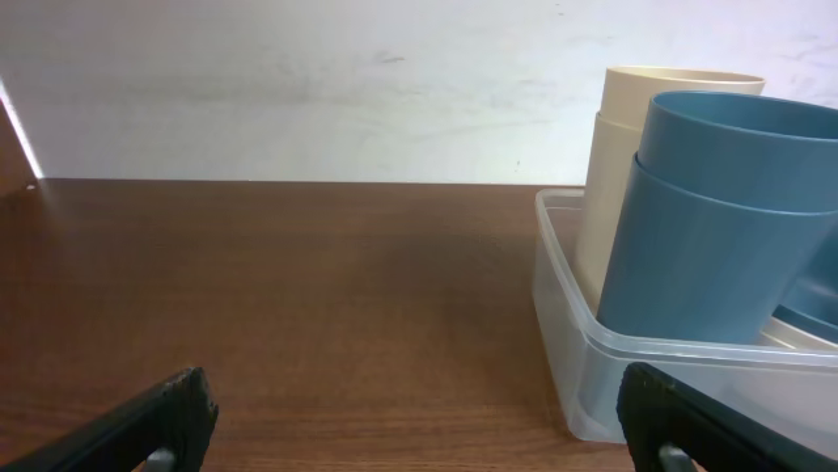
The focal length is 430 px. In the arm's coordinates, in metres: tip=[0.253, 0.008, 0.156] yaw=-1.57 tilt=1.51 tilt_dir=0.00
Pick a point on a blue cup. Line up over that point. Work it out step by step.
Blue cup: pixel (711, 255)
Spot straight below the gripper: below the picture
Gap right in the picture: about 0.132 m
Gap up in the picture: about 0.095 m
Picture right, in the arm's axes = (cos(yaw), sin(yaw)) = (cos(-1.57), sin(-1.57)) = (0.001, -1.000)
Picture up, in the arm's axes = (-sin(yaw), cos(yaw)) = (1.000, 0.001)
Move = gap right * picture right + gap up * picture up = 0.132 * (0.001, -1.000) + 0.095 * (1.000, 0.001) = (0.095, -0.132) m
Target = tip + move = (0.253, 0.008) + (0.095, -0.132) = (0.348, -0.124) m
Distance to move = sqrt(0.095^2 + (-0.132)^2) = 0.163 m
Lined up before moving (within 0.02 m)? 0.163 >= 0.02, so no
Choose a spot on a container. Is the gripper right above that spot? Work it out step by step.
Container: pixel (775, 382)
Spot straight below the gripper: below the picture
Gap right in the picture: about 0.185 m
Gap up in the picture: about 0.085 m
Picture right, in the arm's axes = (cos(yaw), sin(yaw)) = (cos(-1.57), sin(-1.57)) = (0.001, -1.000)
Picture up, in the arm's axes = (-sin(yaw), cos(yaw)) = (1.000, 0.001)
Move = gap right * picture right + gap up * picture up = 0.185 * (0.001, -1.000) + 0.085 * (1.000, 0.001) = (0.085, -0.185) m
Target = tip + move = (0.253, 0.008) + (0.085, -0.185) = (0.338, -0.177) m
Distance to move = sqrt(0.085^2 + (-0.185)^2) = 0.204 m
Lined up (within 0.02 m)? 0.204 >= 0.02, so no
